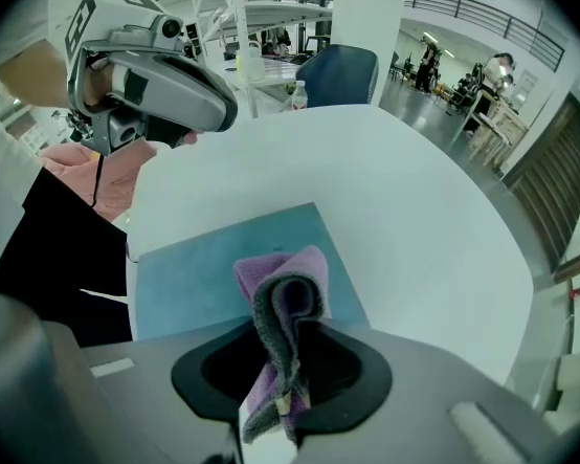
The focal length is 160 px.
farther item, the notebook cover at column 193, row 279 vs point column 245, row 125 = Point column 245, row 125.
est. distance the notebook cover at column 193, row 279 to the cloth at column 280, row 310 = 10.4 cm.
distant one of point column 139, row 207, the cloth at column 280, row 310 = Point column 139, row 207.
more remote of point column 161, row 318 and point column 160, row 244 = Point column 160, row 244.
